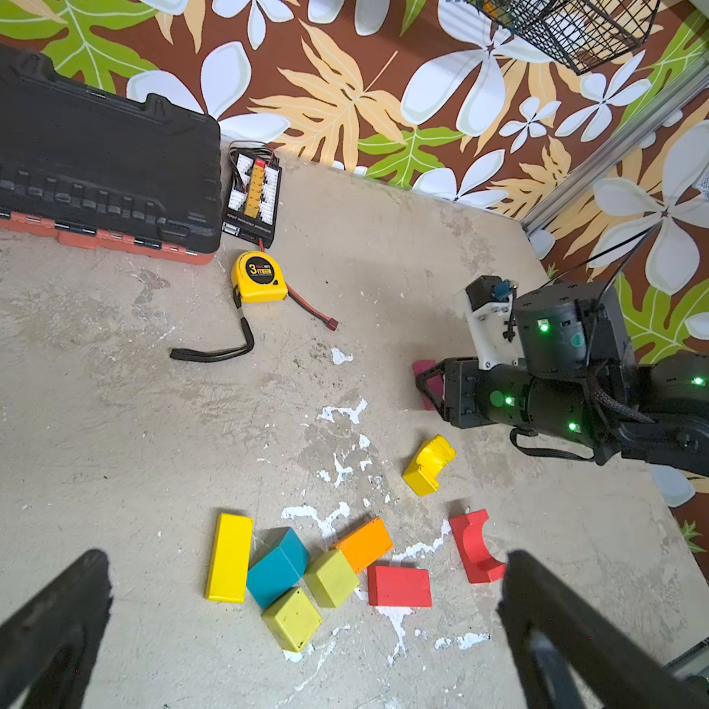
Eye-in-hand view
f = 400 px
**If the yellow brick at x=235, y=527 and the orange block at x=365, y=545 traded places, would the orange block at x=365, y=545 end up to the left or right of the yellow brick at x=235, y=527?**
left

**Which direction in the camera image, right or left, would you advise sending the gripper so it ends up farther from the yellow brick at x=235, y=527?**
right

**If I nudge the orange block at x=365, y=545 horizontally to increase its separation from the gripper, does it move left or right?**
right

